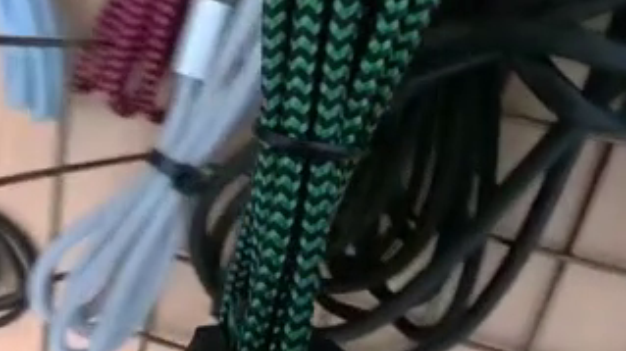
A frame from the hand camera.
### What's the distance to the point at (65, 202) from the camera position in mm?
185 mm.

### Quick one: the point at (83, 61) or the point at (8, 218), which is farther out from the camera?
The point at (8, 218).

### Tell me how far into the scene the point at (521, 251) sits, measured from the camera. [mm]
159 mm.

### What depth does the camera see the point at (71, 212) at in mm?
185 mm.

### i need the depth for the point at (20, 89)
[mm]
169 mm.

